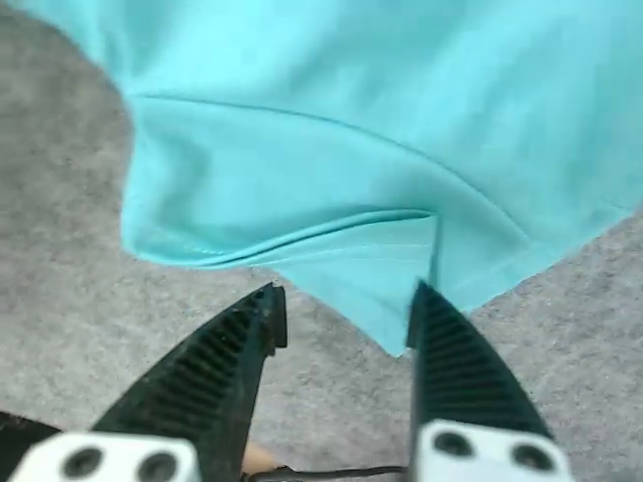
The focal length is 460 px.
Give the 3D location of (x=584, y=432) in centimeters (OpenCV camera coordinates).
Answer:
(13.2, 9.7, 22.5)

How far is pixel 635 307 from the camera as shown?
176 millimetres

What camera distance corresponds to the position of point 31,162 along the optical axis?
0.162 metres

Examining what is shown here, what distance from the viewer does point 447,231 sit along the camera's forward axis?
0.160 meters

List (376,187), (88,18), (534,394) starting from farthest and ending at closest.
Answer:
(534,394) → (376,187) → (88,18)

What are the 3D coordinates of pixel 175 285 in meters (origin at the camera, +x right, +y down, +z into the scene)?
(-0.058, 0.021, 0.189)

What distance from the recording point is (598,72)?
127mm

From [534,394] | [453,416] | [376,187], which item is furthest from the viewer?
[534,394]

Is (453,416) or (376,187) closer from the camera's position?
(453,416)

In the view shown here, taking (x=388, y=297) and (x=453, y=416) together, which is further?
(x=388, y=297)

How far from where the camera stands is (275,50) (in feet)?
0.410

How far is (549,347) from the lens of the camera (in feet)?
0.633

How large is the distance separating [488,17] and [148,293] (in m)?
0.160

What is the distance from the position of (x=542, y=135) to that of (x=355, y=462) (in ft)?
0.676

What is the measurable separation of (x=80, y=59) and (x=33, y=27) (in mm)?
15

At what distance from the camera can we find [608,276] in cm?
16.8

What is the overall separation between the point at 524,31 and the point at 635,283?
0.106 m

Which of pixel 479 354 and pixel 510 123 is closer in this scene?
pixel 479 354

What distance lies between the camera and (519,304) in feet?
0.591

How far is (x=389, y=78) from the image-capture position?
0.131 m

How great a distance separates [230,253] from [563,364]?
0.492 ft

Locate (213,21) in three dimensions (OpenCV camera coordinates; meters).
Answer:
(-0.027, -0.057, 0.122)

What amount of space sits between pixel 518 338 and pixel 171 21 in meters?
0.174
